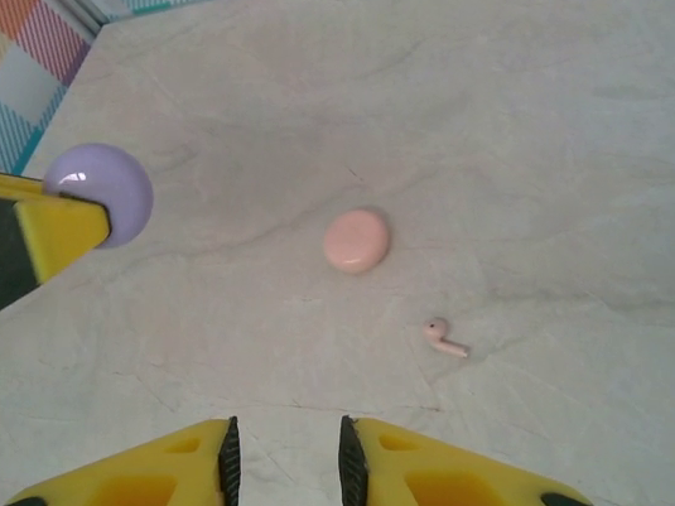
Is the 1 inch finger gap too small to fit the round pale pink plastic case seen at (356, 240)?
yes
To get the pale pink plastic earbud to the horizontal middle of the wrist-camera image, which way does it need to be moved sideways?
left
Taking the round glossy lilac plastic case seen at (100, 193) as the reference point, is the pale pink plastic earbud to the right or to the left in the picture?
right
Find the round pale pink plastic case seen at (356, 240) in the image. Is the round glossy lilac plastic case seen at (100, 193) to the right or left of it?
left
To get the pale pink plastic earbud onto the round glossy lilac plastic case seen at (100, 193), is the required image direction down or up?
up
